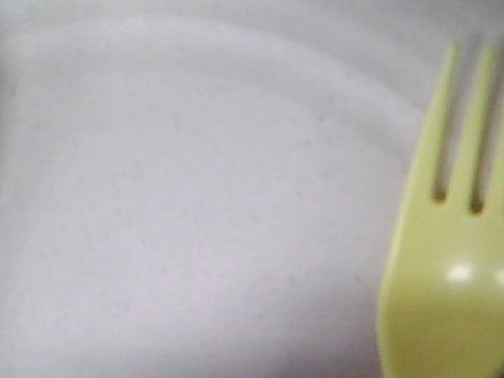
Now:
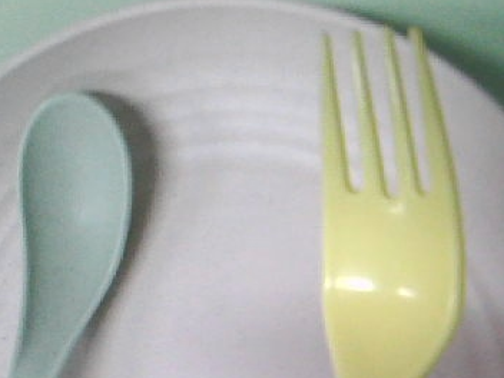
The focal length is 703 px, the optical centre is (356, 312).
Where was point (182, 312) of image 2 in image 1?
[57, 314]
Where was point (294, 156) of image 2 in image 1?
[210, 36]
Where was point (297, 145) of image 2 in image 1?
[212, 14]
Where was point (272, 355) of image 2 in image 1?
[210, 373]
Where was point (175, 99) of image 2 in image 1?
out of view
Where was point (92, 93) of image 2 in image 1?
out of view
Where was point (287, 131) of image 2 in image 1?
out of view
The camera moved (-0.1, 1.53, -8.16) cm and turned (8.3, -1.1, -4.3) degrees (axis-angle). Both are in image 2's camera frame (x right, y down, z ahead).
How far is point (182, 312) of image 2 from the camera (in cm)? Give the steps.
Same point in image 1: (57, 314)
Lens distortion: small
Corrected for the turn = (57, 314) rotated by (-8.3, 1.1, 4.3) degrees = (67, 394)
Shift in x = 67 - 182 = -115 px
Pixels from centre = 67 - 356 = -289 px
Depth = (focal length · move right - pixels from centre · move ahead) / shift = (703 · (-0.1) - (-289) · (-8.16)) / (-115) = (-70.3 - 2358.24) / (-115) = -2428.54 / (-115) = 21.1 cm
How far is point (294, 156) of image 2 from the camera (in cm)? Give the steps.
Same point in image 1: (210, 36)
Lens distortion: small
Corrected for the turn = (210, 36) rotated by (-8.3, 1.1, 4.3) degrees = (247, 140)
Shift in x = 247 - 294 = -47 px
Pixels from centre = 247 - 356 = -109 px
Depth = (focal length · move right - pixels from centre · move ahead) / shift = (703 · (-0.1) - (-109) · (-8.16)) / (-47) = (-70.3 - 889.44) / (-47) = -959.74 / (-47) = 20.4 cm
